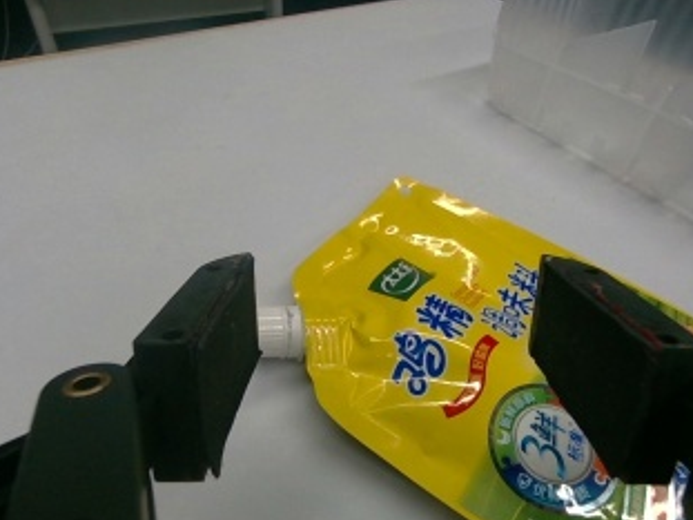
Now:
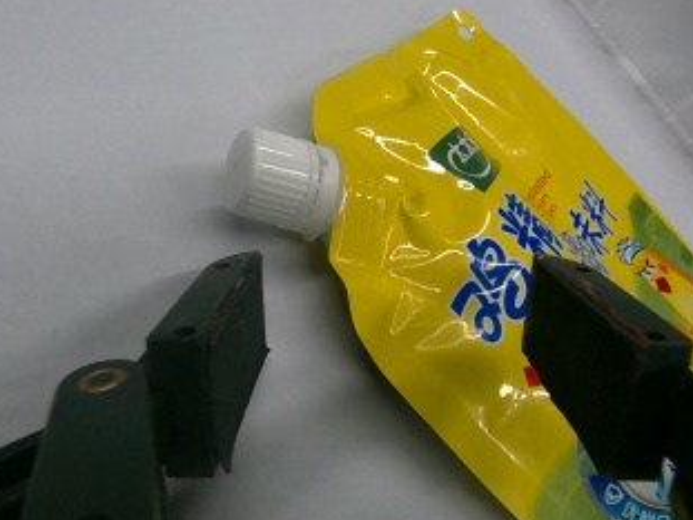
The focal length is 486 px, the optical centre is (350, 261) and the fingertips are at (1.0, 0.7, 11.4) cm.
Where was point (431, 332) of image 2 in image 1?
[378, 399]
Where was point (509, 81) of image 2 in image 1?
[443, 211]
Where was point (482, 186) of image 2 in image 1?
[405, 297]
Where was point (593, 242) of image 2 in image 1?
[521, 307]
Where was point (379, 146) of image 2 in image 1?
[337, 292]
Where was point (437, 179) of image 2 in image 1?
[375, 301]
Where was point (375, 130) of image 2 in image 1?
[334, 283]
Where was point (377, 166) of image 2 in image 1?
[334, 305]
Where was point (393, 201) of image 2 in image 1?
[344, 324]
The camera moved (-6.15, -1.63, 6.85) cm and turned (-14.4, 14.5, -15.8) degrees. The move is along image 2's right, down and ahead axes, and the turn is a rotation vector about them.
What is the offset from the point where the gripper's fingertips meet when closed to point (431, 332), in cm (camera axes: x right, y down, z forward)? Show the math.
In image 1: (378, 399)
Lens distortion: small
Corrected for the turn = (378, 399) rotated by (14.4, -14.5, 15.8) degrees = (234, 261)
Parallax in x = 234 - 431 = -197 px
Pixels from centre = 234 - 350 = -116 px
Depth = (focal length · move right - pixels from centre · move ahead) / parallax = (486 · (-6.15) - (-116) · 6.85) / (-197) = (-2988.9 - (-794.6)) / (-197) = -2194.3 / (-197) = 11.1 cm
Right of the camera = (x - centre x) · depth / focal length = (431 - 350) · 11.1 / 486 = 1.9 cm
Down from the camera = (y - centre y) · depth / focal length = (332 - 261) · 11.1 / 486 = 1.6 cm
Offset = (right, down, depth) - fingertips = (1.9, 1.6, 11.1) - (1.0, 0.7, 11.4) = (0.9, 0.9, -0.3) cm
Would the fingertips close on that exact spot? yes
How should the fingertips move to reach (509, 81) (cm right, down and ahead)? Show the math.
In image 1: (443, 211)
Lens distortion: small
Corrected for the turn = (443, 211) rotated by (14.4, -14.5, 15.8) degrees = (349, 97)
Parallax in x = 349 - 509 = -160 px
Pixels from centre = 349 - 350 = -1 px
Depth = (focal length · move right - pixels from centre · move ahead) / parallax = (486 · (-6.15) - (-1) · 6.85) / (-160) = (-2988.9 - (-6.85)) / (-160) = -2982.05 / (-160) = 18.6 cm
Right of the camera = (x - centre x) · depth / focal length = (509 - 350) · 18.6 / 486 = 6.1 cm
Down from the camera = (y - centre y) · depth / focal length = (81 - 261) · 18.6 / 486 = -6.9 cm
Offset = (right, down, depth) - fingertips = (6.1, -6.9, 18.6) - (1.0, 0.7, 11.4) = (5.1, -7.6, 7.2) cm
Would the fingertips close on that exact spot? no
